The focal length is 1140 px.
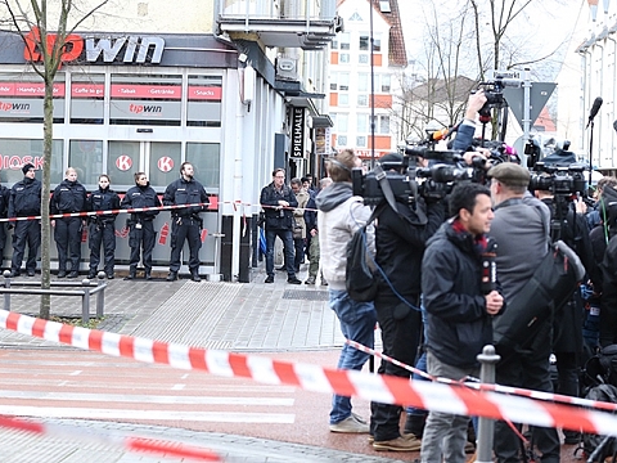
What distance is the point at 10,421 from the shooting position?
235 inches

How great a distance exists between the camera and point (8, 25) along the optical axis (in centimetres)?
1879

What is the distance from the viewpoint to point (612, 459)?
7593 mm

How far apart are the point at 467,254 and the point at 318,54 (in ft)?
112

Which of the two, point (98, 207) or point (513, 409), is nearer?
point (513, 409)

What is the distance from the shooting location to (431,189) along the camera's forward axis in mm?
8010

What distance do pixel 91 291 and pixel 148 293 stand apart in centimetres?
329

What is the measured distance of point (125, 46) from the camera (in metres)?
19.6

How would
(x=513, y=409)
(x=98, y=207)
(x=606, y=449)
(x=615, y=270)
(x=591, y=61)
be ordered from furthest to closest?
(x=591, y=61) > (x=98, y=207) > (x=615, y=270) > (x=606, y=449) > (x=513, y=409)

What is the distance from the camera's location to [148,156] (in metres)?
20.1

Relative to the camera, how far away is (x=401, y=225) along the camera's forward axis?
8063 millimetres

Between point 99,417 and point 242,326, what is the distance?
233 inches

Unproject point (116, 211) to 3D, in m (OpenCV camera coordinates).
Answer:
(-3.19, -0.33, 18.97)

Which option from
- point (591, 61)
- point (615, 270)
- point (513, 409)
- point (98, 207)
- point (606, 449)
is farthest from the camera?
point (591, 61)

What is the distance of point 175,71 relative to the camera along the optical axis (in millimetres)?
19819

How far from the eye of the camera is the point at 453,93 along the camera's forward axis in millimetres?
38213

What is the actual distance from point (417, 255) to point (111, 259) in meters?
11.9

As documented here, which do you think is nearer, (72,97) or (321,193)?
(321,193)

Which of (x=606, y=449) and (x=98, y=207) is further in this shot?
(x=98, y=207)

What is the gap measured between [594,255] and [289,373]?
14.7ft

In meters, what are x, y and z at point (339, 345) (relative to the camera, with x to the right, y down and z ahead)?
(0.38, 1.37, 13.76)

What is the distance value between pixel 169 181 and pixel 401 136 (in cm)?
4259

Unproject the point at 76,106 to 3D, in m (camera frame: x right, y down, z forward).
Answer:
(-4.08, -2.20, 20.05)
